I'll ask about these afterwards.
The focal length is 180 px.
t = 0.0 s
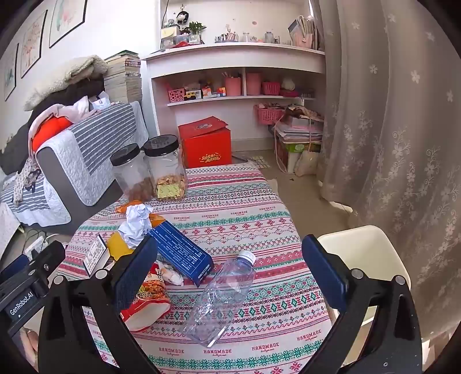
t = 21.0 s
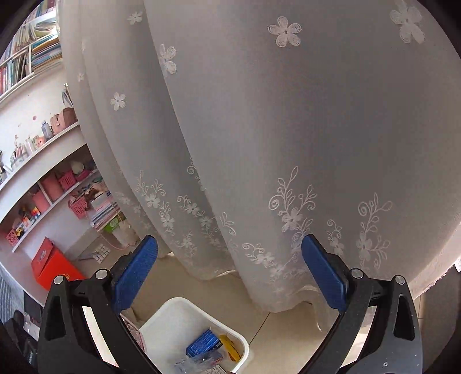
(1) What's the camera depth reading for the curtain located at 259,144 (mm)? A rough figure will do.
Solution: 188 millimetres
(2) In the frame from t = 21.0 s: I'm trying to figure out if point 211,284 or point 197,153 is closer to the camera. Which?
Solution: point 197,153
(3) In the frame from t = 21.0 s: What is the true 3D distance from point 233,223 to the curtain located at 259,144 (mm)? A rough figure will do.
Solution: 113 millimetres
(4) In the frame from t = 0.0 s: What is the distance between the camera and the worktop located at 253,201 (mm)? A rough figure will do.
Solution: 464 millimetres
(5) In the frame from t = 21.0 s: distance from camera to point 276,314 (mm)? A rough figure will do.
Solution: 467 millimetres
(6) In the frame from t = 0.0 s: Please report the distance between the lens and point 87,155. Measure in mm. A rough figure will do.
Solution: 538 millimetres
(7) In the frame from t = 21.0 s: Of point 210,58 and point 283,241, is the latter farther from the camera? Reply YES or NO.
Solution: YES
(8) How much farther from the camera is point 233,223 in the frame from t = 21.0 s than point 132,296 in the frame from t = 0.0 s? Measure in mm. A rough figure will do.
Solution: 173 millimetres
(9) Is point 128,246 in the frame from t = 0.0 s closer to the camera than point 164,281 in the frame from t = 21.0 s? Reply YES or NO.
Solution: YES
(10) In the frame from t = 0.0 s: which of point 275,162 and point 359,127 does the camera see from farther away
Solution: point 275,162
